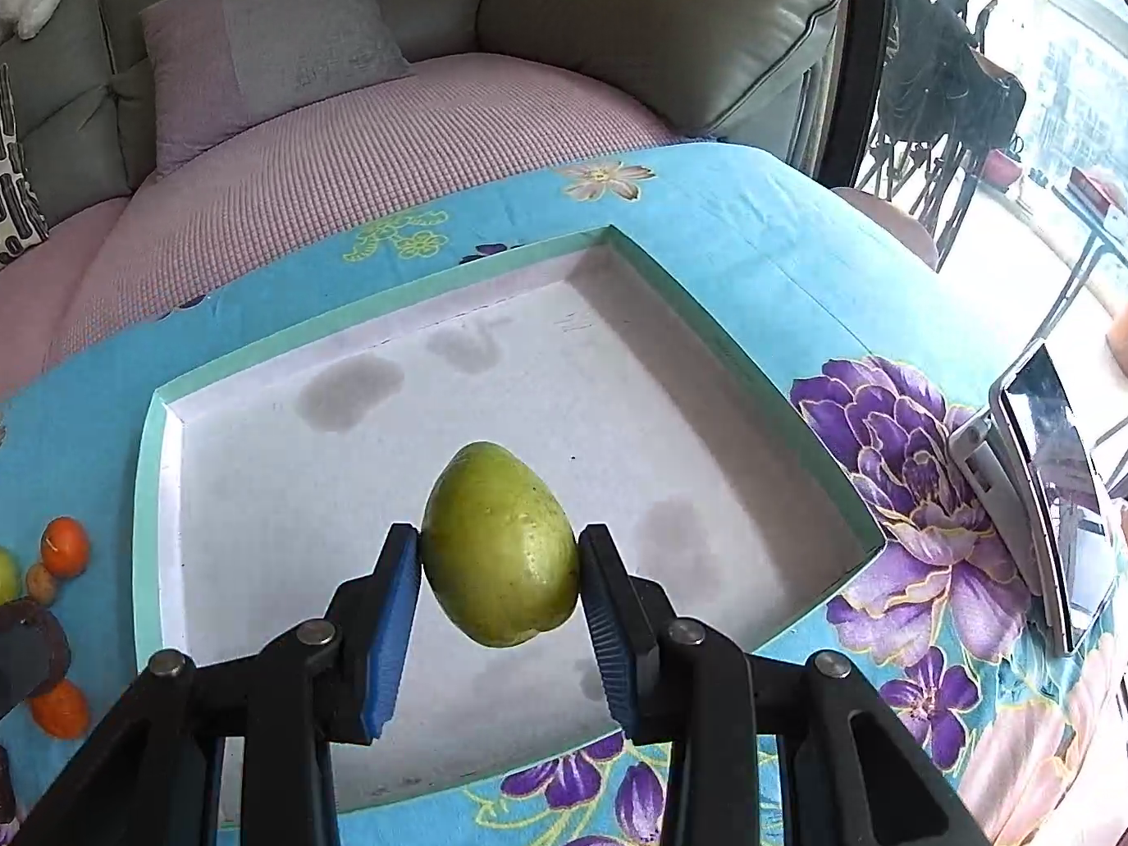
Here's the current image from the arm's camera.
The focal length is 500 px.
What's the distance from my viewpoint to the green fruit at x=500, y=543? Roughly is fine.
Answer:
106 mm.
Would you mind estimating how wide the green fruit at x=500, y=543 is? Roughly is fine.
Answer:
36 mm.
